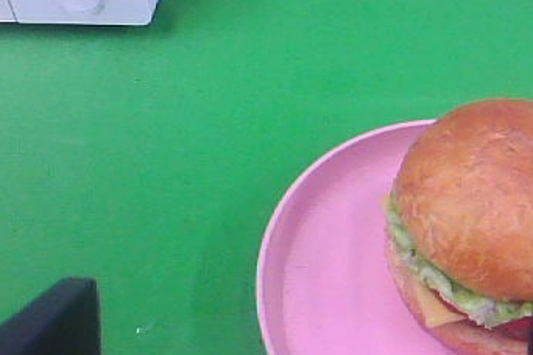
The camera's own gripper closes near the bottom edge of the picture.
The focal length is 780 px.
Question: Looking at the image, how far left or right of the fingertips is the burger at [508, 226]?
a: left 0.075 m
b: right 0.075 m
Answer: b

